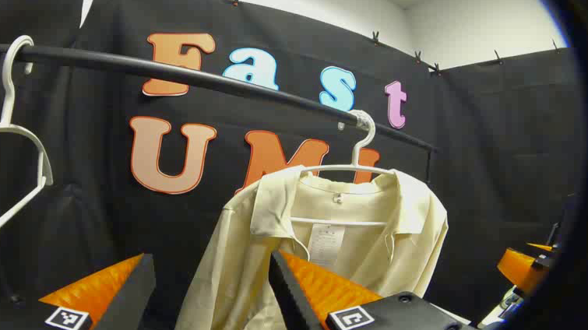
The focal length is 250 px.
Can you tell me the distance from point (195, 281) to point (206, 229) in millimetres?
655

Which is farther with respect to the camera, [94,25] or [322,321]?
[94,25]

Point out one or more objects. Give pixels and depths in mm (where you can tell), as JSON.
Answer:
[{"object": "black rail", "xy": [196, 74], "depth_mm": 225}, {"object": "white hanger", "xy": [357, 149]}]

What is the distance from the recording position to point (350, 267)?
385 millimetres

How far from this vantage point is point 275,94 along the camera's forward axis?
0.959 feet

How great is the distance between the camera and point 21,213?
0.416 m

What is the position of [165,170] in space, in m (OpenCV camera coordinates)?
(-0.513, 0.034, 0.905)

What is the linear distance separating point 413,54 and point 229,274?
2031 millimetres

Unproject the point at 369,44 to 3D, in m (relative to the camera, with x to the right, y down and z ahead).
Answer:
(0.538, -0.811, 1.356)

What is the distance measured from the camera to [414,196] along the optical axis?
0.359 m

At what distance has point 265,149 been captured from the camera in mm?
1040

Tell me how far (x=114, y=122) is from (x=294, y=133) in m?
0.801

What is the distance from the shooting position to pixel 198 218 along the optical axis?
3.193ft

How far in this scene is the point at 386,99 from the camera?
136.2 centimetres

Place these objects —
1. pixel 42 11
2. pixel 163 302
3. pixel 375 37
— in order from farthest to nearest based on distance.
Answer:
pixel 375 37, pixel 163 302, pixel 42 11

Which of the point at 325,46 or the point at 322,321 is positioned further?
the point at 325,46

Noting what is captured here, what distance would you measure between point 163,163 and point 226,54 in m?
0.631

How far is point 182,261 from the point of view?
973 millimetres
